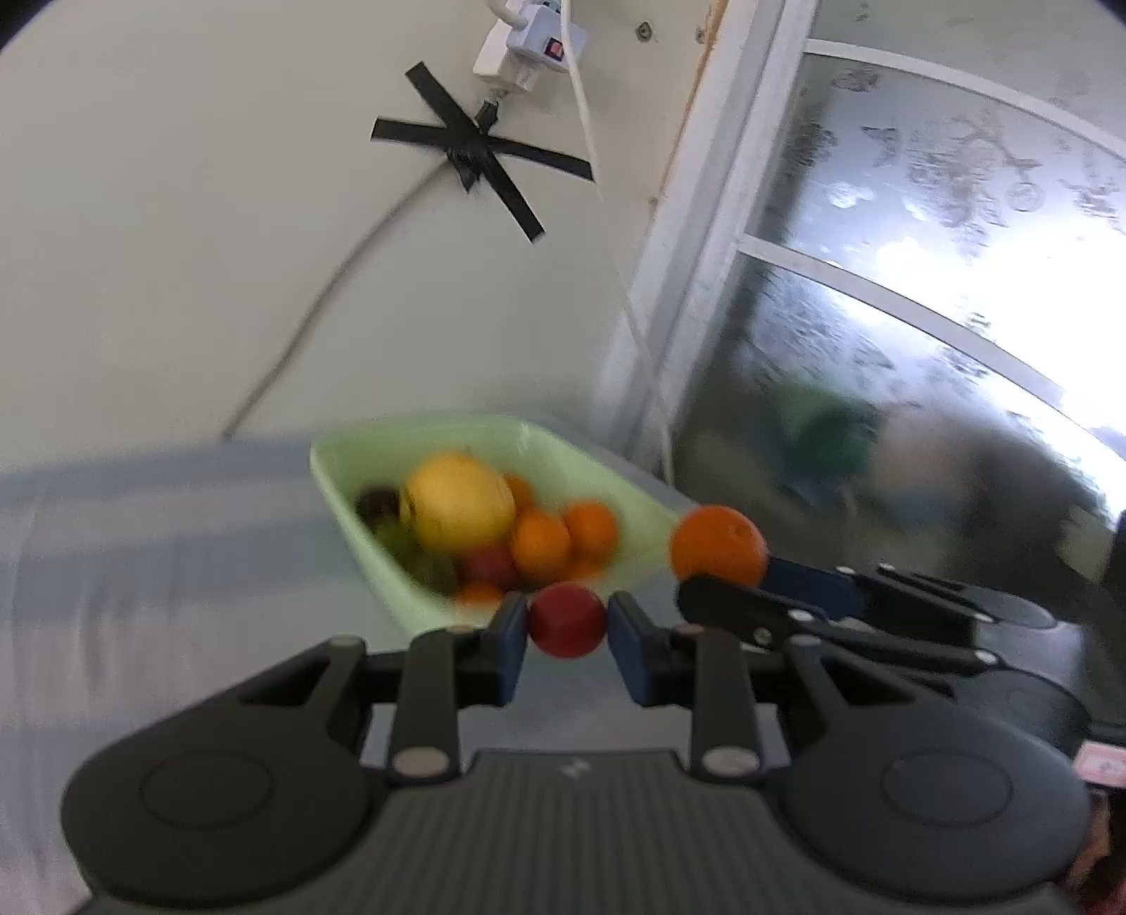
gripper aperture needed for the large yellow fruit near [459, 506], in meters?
About 0.060 m.

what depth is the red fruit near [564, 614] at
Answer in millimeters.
About 143 mm.

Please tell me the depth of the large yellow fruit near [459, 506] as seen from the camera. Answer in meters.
About 0.264 m.

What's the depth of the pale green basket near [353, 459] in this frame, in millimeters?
About 289 mm.

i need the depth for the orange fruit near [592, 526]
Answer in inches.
About 11.8 in.

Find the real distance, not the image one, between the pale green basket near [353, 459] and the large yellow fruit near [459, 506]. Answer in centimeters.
About 7.9 cm.

